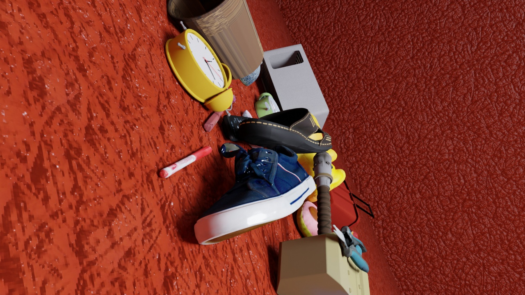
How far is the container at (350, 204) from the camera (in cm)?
98.0
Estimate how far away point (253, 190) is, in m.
0.453
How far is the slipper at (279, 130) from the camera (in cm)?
70.9
